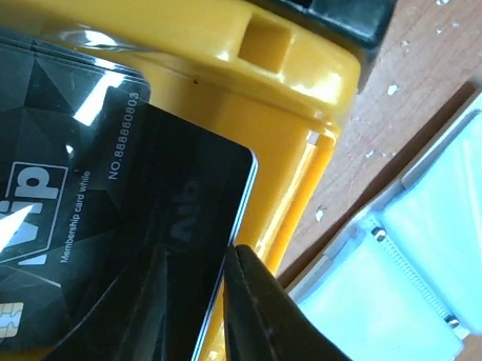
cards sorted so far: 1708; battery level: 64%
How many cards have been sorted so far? 1708 cards
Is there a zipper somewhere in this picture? Yes, on the light blue item.
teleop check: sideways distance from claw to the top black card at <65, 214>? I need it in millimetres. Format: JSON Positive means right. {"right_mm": -34}
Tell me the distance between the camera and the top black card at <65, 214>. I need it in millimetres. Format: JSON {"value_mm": 108}
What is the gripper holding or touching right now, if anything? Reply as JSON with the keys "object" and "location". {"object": "black card", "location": "right edge of the card"}
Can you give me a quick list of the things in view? Black cards, a yellow plastic holder, a light blue zippered item, dark gripper fingers, a wooden-looking surface
